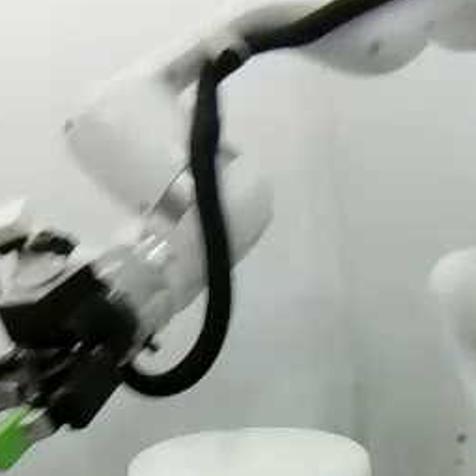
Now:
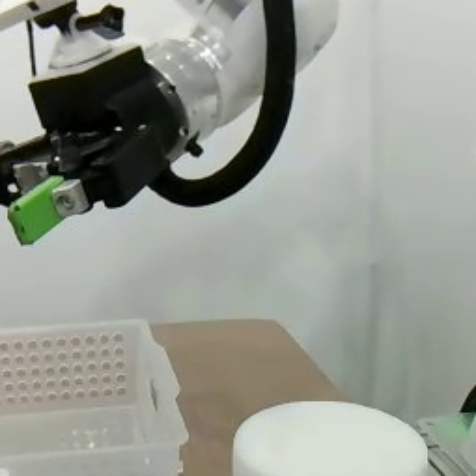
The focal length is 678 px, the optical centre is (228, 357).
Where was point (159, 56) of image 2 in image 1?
[109, 266]
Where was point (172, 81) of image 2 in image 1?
[124, 287]
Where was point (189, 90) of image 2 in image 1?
[141, 291]
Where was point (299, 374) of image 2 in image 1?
out of view
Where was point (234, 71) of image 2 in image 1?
[180, 268]
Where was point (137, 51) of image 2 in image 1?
[86, 269]
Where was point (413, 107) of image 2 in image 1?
[381, 226]
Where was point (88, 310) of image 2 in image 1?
[85, 454]
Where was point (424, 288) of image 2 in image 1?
[409, 400]
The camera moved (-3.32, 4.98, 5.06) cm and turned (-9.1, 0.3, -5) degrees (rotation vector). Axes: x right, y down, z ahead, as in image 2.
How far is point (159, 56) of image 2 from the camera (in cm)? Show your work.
In image 1: (109, 266)
Lens distortion: too large to triangulate
Depth by eye ≈ 43.4 cm
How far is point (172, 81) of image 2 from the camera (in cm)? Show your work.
In image 1: (124, 287)
Lens distortion: too large to triangulate
Depth by eye ≈ 43.1 cm
